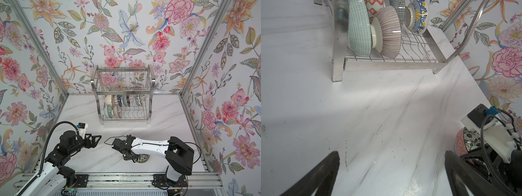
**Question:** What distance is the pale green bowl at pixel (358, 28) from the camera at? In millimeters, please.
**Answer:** 204

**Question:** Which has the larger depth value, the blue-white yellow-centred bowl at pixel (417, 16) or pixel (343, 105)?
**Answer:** blue-white yellow-centred bowl at pixel (417, 16)

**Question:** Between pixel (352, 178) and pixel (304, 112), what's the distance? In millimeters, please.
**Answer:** 141

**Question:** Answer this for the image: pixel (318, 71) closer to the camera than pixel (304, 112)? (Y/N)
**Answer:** N

